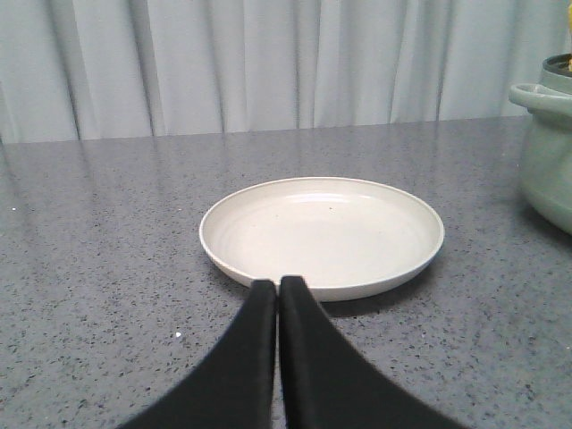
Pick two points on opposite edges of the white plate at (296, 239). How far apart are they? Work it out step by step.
Actual size ≈ 18.6 cm
Endpoints: (199, 239), (443, 239)
Size in pixels = 443 − 199 = 244 px
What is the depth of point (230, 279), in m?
0.343
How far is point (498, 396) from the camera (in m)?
0.233
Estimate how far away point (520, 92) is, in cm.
33.8
